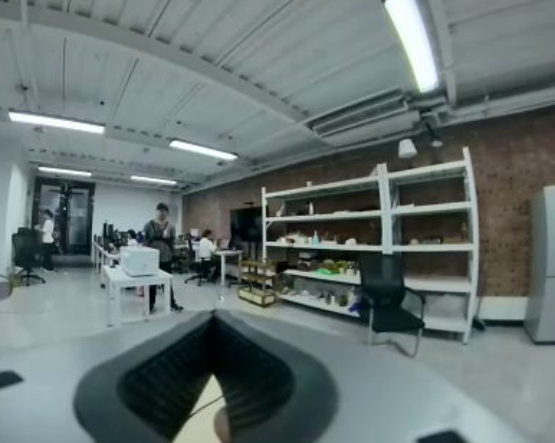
Question: How far is the point at <263, 125> from me, looking through this camera? I need it in meters. No need to be exact. Number only.
Answer: 3.3

Question: How far is the point at <328, 253> from me, looking through this camera? I need it in meters. No need to be exact. Number only.
Answer: 3.6

Question: How far is the point at <271, 281> from me, looking through this camera? I need it in meters. No need to be exact. Number only.
Answer: 3.6

Question: How far is the point at <125, 321> from me, looking through this camera? I need it in meters. No need to be exact. Number only.
Answer: 2.2

Question: How far is the point at <321, 249> from me, looking through this camera? I need it in meters. No need to be exact. Number only.
Answer: 3.6

